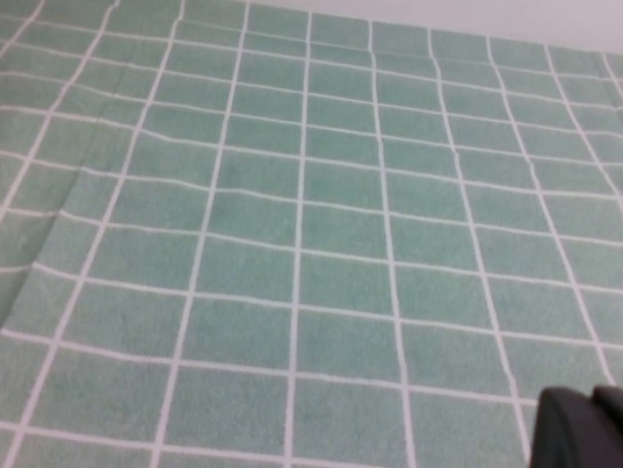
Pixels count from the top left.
Check which of pixel (356, 27) and pixel (602, 367) is farther from the camera.
Checking pixel (356, 27) against pixel (602, 367), the farther from the camera turns out to be pixel (356, 27).
Pixel (292, 160) is how far from the camera? Measure in centimeters.
The depth at pixel (292, 160) is 36.7 cm.
Identify the one closer to the camera: pixel (284, 137) or pixel (588, 394).
Of pixel (284, 137) and pixel (588, 394), nearest the camera position is pixel (588, 394).
